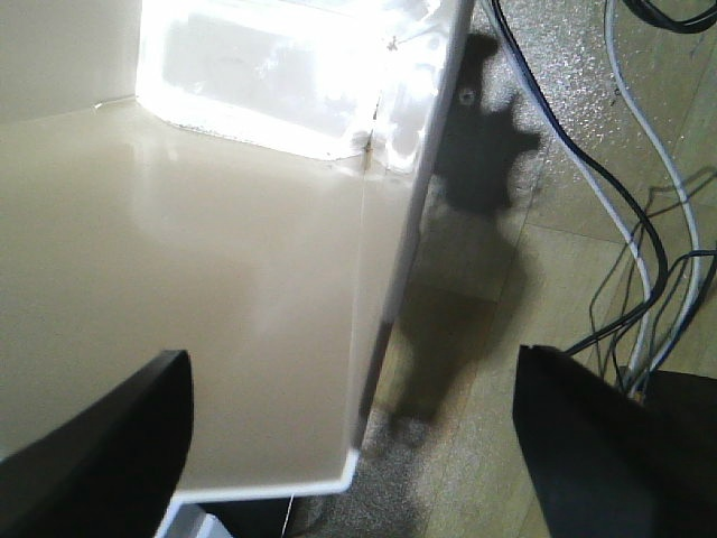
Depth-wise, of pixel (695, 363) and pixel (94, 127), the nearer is pixel (94, 127).
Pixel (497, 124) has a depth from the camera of 25.1 in.
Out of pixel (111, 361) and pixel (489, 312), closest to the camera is pixel (111, 361).
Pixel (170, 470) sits 3.8 in from the camera.
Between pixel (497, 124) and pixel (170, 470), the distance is 23.7 in.
